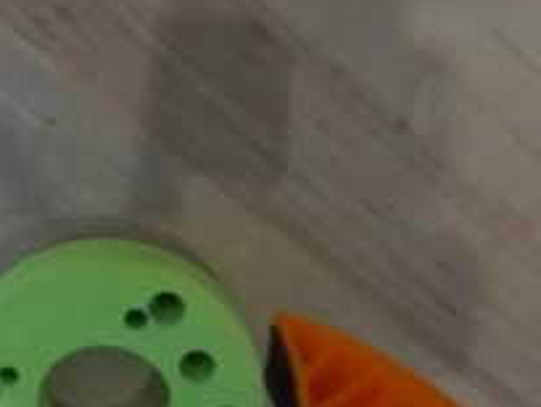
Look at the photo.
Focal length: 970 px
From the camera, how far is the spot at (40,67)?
256 mm
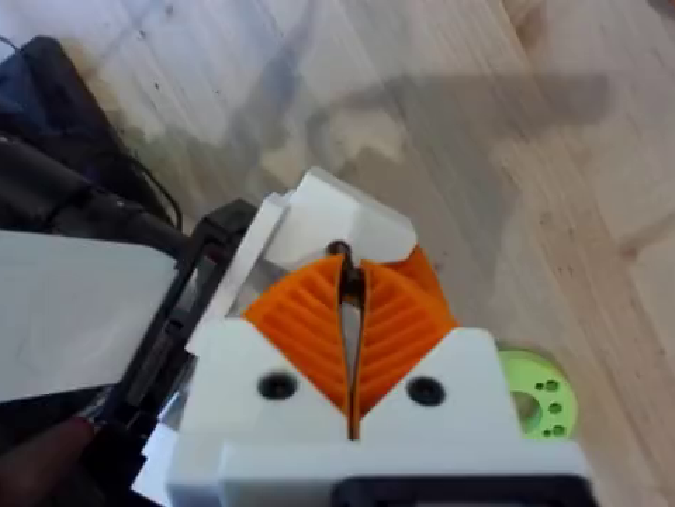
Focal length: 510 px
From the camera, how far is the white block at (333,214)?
205 mm
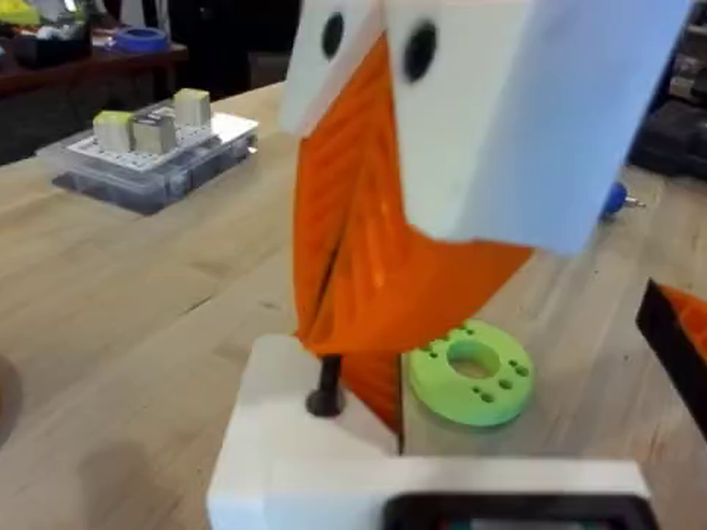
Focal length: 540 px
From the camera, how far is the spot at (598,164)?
93 mm
